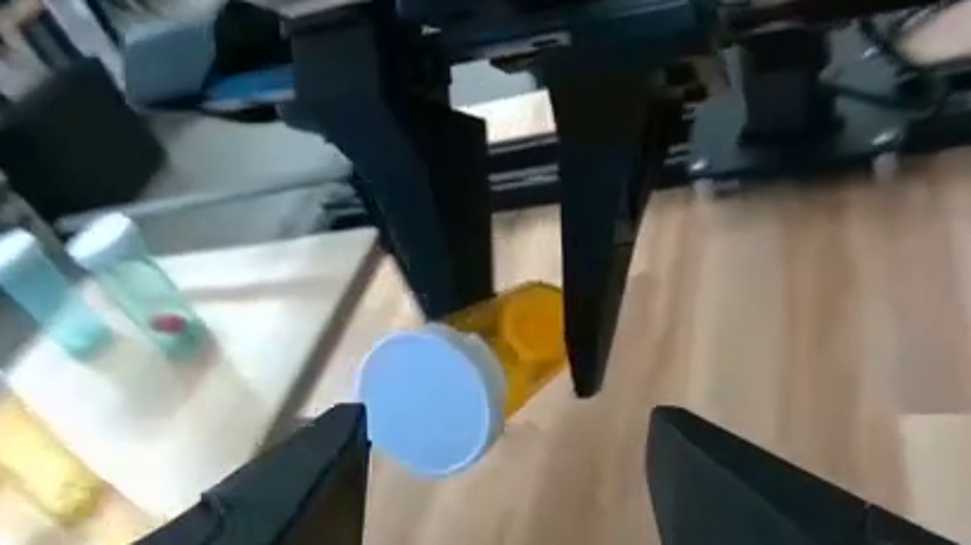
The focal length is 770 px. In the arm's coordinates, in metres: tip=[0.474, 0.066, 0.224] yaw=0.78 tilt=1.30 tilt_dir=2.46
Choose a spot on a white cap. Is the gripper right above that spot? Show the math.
White cap: at (434, 387)
Going straight down, the gripper lands: below the picture
Offset right in the picture ≈ -0.016 m
Offset up in the picture ≈ 0.023 m
Picture right, in the arm's axes = (cos(yaw), sin(yaw)) = (cos(0.78), sin(0.78)) = (0.711, 0.703)
Picture up, in the arm's axes = (-sin(yaw), cos(yaw)) = (-0.703, 0.711)
Move = offset right * picture right + offset up * picture up = -0.016 * (0.711, 0.703) + 0.023 * (-0.703, 0.711) = (-0.028, 0.005) m
Target = tip + move = (0.474, 0.066) + (-0.028, 0.005) = (0.446, 0.071) m
Distance to move = sqrt((-0.028)^2 + 0.005^2) = 0.028 m
Lined up (within 0.02 m)? 0.028 >= 0.02, so no
